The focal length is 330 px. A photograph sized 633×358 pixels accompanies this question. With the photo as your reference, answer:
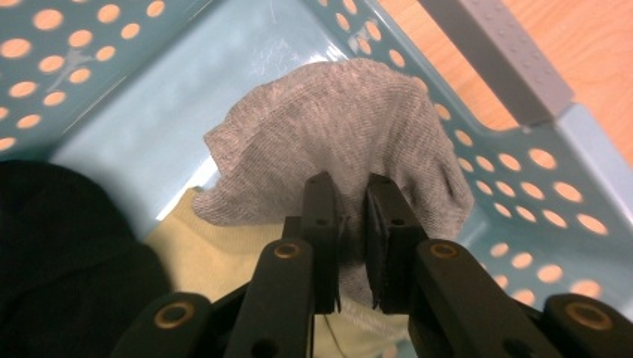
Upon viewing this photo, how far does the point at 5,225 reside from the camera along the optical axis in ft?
0.493

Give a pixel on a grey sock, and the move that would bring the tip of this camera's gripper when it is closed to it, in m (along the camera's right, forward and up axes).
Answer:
[351, 127], offset (0.001, -0.013, 0.024)

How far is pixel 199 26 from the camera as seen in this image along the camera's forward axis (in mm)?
164

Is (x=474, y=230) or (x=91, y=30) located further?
(x=474, y=230)

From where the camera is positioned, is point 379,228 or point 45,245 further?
point 45,245

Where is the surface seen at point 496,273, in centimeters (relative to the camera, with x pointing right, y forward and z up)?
(8.4, 15.0, -4.4)

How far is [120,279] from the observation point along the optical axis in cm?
14.3

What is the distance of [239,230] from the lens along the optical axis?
0.531 feet

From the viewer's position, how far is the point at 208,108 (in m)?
0.167

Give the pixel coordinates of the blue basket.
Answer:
[515,172]

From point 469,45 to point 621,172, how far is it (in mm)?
61

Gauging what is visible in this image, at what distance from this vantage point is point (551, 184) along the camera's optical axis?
4.60 inches

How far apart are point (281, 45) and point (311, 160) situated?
0.087 m

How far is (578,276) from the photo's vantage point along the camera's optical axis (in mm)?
120

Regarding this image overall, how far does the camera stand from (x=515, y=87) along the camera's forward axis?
0.099 metres

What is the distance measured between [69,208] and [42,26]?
3.02 inches

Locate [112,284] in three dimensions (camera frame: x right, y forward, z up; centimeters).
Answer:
(-9.0, 14.2, -4.6)

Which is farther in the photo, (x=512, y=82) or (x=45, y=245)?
(x=45, y=245)
